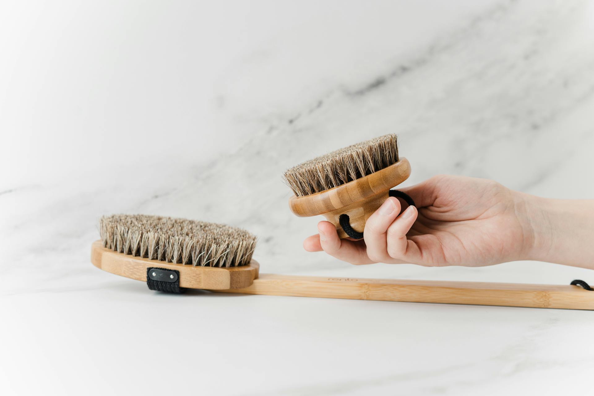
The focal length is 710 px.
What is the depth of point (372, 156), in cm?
43.8
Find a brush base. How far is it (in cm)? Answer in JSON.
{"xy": [183, 270], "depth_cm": 50.3}
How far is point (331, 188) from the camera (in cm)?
44.3
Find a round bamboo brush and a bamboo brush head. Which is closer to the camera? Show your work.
Round bamboo brush: pixel (348, 183), depth ≈ 43.4 cm
Bamboo brush head: pixel (176, 250), depth ≈ 50.4 cm
Depths: 43.4 < 50.4
Closer to the camera: round bamboo brush
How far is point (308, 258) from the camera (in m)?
0.654
